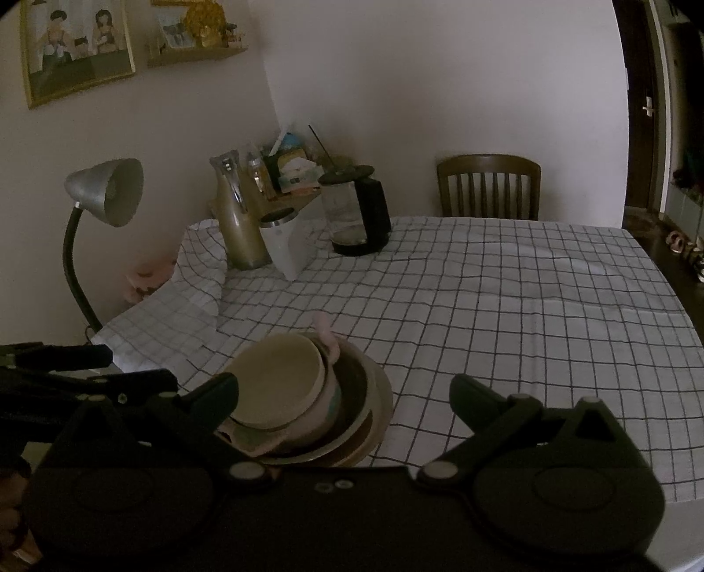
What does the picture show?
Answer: A dim room with a table under a checked cloth, holding stacked dishes, a jug and other containers, with a lamp to the left, a wooden chair behind and dark gripper jaws in front.
What is the distance between the camera and point (143, 69) in centimeters? Answer in JSON.
Answer: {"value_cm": 73.1}
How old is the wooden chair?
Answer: I can't tell the chair's age from a photo.
Check: the point at (374, 422) nearer than 20cm to camera? Answer in JSON.
Answer: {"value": false}
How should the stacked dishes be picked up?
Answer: Lift them one at a time from the top, gripping each gently by its rim, since they may be breakable and the stack could tip.
Which sits further from the lens, point (540, 71) or point (241, 64)? Answer in JSON.
Answer: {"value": "point (241, 64)"}
